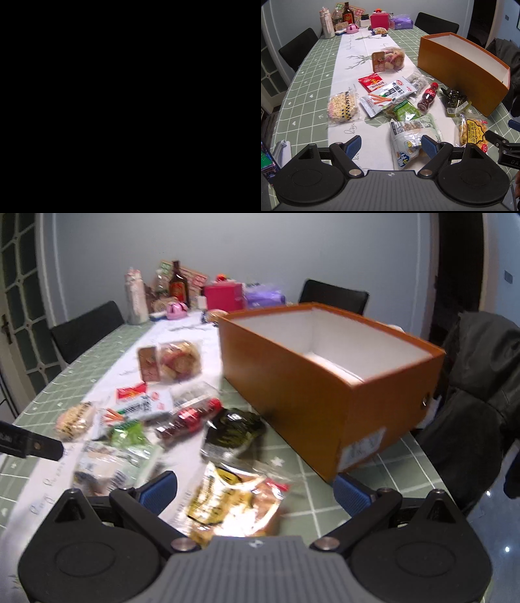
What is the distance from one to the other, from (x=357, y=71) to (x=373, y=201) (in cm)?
41.2

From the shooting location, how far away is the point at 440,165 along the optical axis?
0.216 feet

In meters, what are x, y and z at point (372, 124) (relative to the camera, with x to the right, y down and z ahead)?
(-0.042, 0.036, 0.272)

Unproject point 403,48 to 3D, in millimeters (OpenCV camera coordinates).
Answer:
(56, -280, 518)

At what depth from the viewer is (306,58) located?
1.698 ft

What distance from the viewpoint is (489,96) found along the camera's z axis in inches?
9.27

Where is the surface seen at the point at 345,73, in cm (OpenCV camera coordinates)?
(-16.3, -12.3, 39.7)

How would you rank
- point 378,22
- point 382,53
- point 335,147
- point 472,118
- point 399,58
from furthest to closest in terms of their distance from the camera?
1. point 378,22
2. point 399,58
3. point 382,53
4. point 472,118
5. point 335,147

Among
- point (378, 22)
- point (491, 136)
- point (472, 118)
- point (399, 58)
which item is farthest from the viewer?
point (378, 22)

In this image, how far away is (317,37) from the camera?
73.1 cm

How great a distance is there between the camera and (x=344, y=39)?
0.645m

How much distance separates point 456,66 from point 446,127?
169 millimetres

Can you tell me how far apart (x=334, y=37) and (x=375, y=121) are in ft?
2.605

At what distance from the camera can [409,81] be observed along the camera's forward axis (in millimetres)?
338

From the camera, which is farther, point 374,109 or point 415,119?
point 374,109

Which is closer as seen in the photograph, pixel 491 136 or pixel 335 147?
pixel 335 147

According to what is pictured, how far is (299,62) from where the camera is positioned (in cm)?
56.0

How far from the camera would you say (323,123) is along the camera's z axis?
0.892ft

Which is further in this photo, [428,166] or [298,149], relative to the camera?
[298,149]

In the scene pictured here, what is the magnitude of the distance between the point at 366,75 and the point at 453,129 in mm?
305

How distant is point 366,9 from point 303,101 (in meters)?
0.948

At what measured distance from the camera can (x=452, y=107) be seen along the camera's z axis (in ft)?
0.936

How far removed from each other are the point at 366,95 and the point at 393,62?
0.146m
